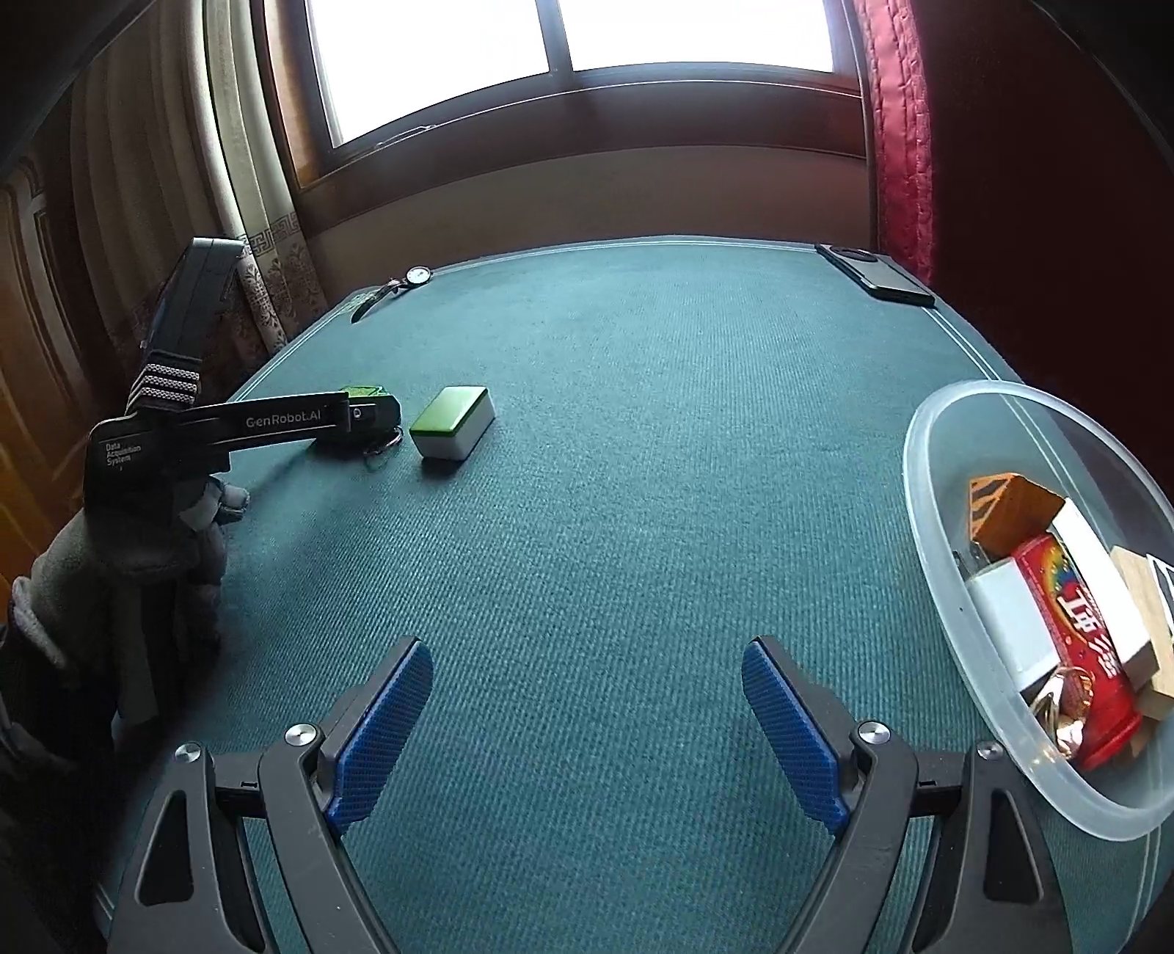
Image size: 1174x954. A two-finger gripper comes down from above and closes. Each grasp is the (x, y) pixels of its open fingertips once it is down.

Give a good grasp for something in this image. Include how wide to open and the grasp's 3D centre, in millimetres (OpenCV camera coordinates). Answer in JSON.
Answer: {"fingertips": [[404, 434], [527, 420]], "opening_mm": 74, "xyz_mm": [-68, -49, 233]}

